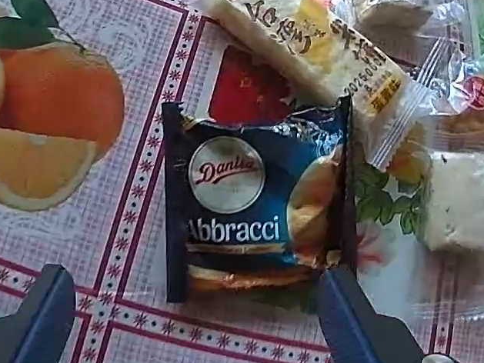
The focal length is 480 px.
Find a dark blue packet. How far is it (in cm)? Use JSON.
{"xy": [259, 198], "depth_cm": 14.3}
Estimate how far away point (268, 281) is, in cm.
14.2
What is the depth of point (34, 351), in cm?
8.5
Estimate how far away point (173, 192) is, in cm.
14.5
